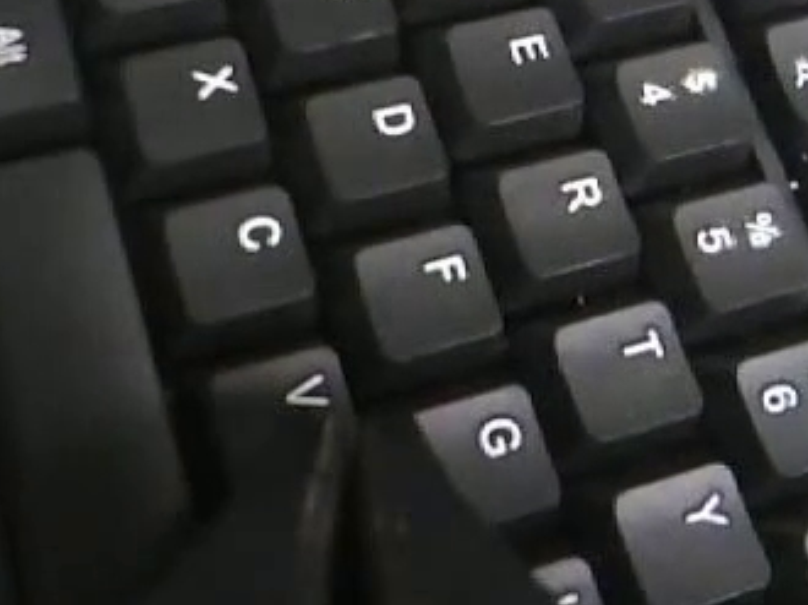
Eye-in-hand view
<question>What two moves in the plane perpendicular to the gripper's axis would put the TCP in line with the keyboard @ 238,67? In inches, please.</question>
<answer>Left 0.5 in; up 1.7 in</answer>
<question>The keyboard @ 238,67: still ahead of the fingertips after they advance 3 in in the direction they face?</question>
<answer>No</answer>
